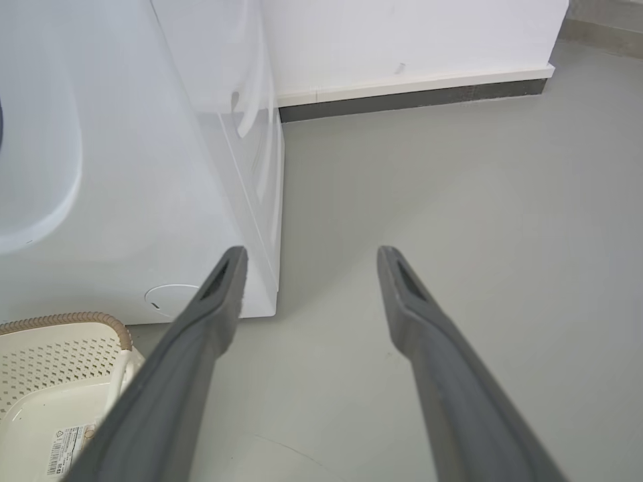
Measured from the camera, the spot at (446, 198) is 65.5 centimetres away.
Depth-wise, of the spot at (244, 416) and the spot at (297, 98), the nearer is the spot at (244, 416).
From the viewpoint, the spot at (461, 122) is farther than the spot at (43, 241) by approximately 47.6 centimetres.
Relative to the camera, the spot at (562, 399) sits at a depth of 42.2 centimetres.
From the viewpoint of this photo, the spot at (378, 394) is 44.3 centimetres away.
